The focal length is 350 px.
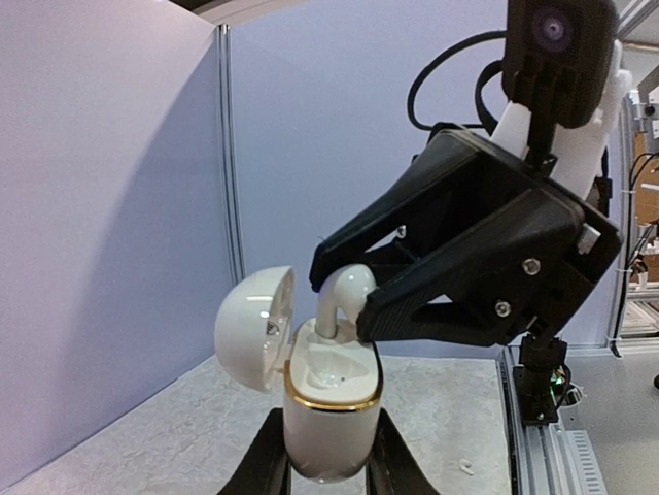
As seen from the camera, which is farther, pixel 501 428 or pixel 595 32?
pixel 501 428

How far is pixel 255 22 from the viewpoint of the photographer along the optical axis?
2.838 ft

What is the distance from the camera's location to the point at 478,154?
0.408ft

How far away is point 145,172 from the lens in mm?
695

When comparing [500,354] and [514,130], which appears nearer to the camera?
[514,130]

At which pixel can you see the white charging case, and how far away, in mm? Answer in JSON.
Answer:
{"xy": [327, 406], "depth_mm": 68}

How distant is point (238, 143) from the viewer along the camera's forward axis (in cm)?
94.9

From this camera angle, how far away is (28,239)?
1.439 feet

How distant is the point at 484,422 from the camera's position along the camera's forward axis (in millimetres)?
513

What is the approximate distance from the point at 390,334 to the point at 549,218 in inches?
2.54

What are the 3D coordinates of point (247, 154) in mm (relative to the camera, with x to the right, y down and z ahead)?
(-220, -246, 943)

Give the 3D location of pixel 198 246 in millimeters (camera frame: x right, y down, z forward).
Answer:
(-330, 12, 864)

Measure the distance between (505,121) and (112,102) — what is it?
729 millimetres

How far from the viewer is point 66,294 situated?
507 mm

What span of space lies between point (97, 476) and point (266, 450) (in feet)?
1.917

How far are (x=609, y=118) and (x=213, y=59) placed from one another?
1.024m

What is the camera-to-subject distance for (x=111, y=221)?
2.008 ft

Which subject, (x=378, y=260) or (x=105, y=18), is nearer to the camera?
(x=378, y=260)
